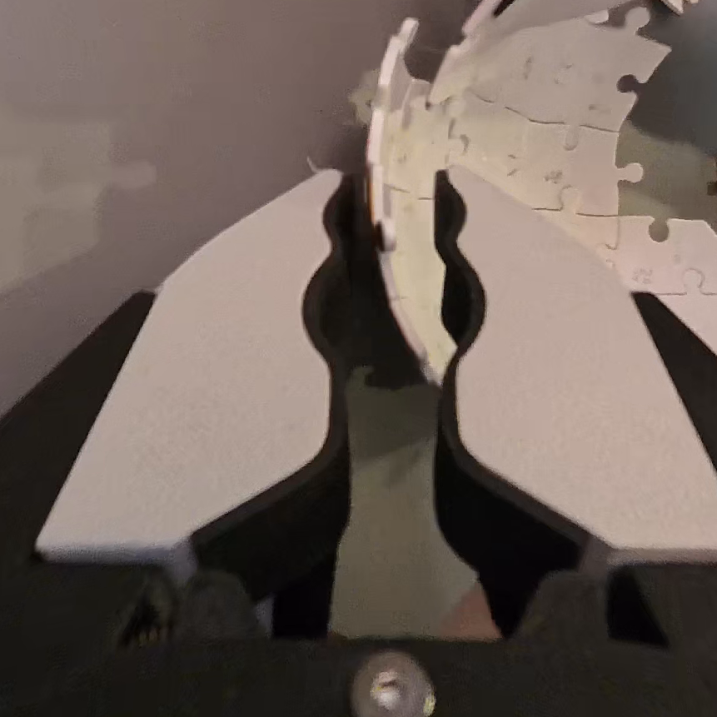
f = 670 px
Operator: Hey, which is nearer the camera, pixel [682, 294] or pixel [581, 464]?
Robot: pixel [581, 464]
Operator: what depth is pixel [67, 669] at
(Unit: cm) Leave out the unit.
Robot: 6.1
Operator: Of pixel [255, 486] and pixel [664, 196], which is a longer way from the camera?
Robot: pixel [664, 196]
